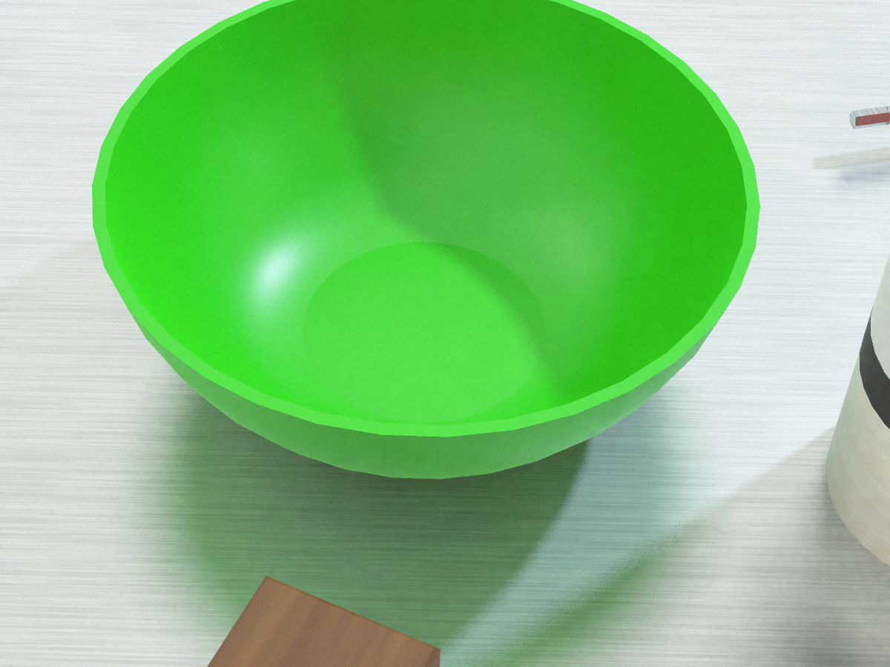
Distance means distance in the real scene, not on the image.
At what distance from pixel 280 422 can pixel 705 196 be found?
12.7 cm

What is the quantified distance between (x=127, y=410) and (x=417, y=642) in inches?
5.00

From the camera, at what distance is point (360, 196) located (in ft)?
1.490

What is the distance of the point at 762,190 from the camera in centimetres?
47.3

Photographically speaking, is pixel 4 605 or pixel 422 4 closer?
pixel 4 605

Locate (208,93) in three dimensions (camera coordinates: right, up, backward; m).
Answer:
(-0.060, 0.061, -0.428)

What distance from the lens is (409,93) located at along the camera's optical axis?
17.86 inches

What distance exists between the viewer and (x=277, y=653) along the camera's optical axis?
31.8 cm

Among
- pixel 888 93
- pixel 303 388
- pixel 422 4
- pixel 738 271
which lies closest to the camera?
pixel 738 271

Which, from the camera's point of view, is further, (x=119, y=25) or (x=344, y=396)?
(x=119, y=25)

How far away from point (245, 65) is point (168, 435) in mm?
98

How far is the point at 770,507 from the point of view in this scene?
1.313ft

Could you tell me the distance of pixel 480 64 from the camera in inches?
17.71

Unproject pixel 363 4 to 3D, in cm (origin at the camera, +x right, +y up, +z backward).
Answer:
(-2.1, 8.7, -44.1)

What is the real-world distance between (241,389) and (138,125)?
0.092 meters

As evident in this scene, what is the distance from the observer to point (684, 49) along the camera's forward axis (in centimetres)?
51.4

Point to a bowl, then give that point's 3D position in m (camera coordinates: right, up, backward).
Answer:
(425, 225), at (-0.005, 0.029, -0.454)

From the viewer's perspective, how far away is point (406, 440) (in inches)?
13.46
